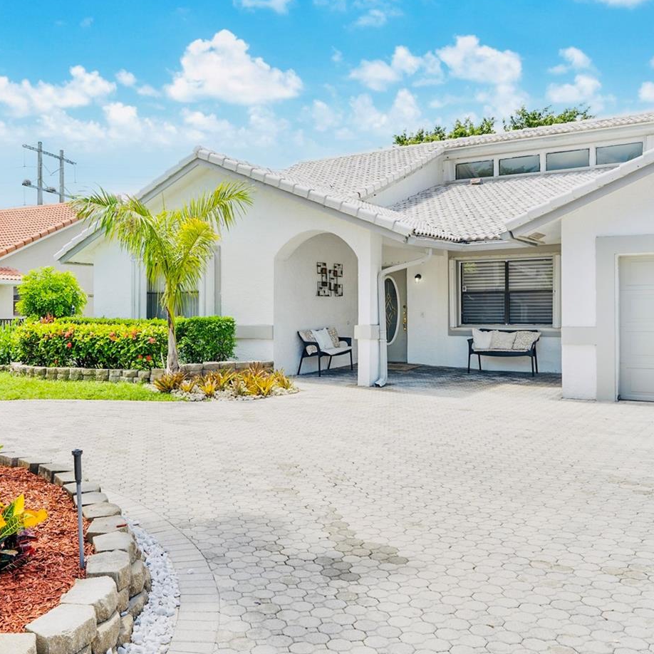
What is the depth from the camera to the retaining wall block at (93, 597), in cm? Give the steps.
Edge pixels: (59, 601), (118, 601)
True size parallel to the image plane ≈ 27.5 cm
Size in the image = 118 − 59 = 59 px
Focal length ≈ 680 px
Depth = focal length × true size ÷ size in the image = 680 × 27.5 ÷ 59 = 316.9 cm
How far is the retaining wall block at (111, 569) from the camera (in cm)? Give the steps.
Edge pixels: (85, 570), (130, 570)
True size parallel to the image plane ≈ 23.3 cm
Size in the image = 130 − 85 = 45 px
Depth = focal length × true size ÷ size in the image = 680 × 23.3 ÷ 45 = 352.1 cm
